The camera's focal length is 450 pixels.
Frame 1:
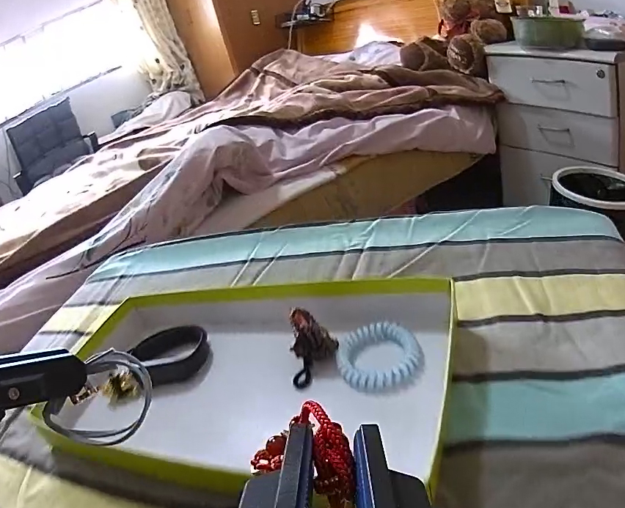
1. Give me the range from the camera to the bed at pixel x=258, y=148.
97.7 centimetres
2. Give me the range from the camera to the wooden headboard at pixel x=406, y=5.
174.8 centimetres
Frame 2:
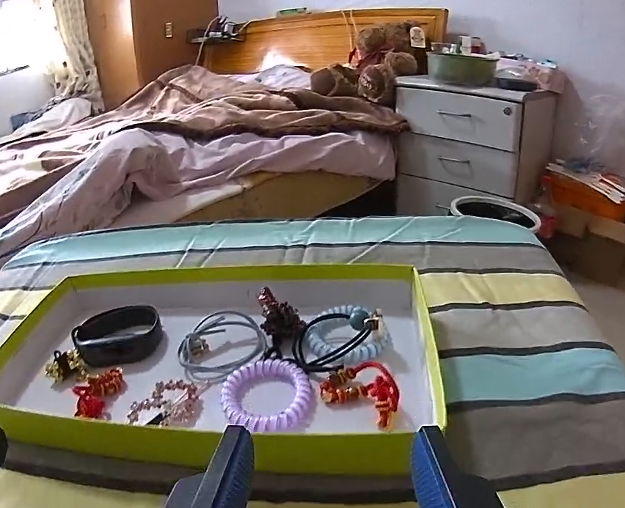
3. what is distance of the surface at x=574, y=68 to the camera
127.4 centimetres
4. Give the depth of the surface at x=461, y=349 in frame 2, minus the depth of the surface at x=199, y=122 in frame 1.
-155.9 centimetres
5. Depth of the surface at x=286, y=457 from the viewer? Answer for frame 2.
18.7 centimetres
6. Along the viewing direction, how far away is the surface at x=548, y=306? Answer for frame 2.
30.6 centimetres
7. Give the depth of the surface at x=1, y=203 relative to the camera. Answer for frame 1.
234.0 centimetres
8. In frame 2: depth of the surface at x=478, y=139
117.3 centimetres
